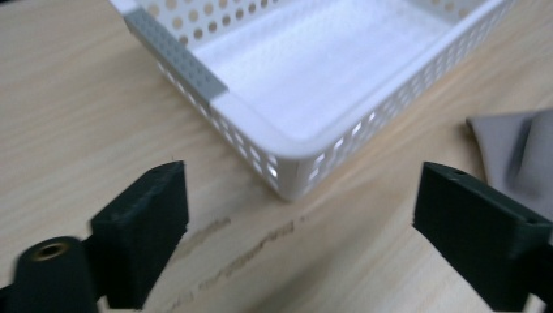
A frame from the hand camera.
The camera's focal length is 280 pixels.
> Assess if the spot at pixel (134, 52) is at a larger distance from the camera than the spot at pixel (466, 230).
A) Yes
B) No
A)
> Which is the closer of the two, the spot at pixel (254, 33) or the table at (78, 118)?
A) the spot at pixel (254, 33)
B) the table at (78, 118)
B)
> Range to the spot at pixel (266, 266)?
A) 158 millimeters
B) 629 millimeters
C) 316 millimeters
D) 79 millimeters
A)
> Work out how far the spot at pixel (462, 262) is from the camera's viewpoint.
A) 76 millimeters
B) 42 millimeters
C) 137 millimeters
A)
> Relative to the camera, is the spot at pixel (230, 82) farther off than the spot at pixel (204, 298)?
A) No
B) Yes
B)
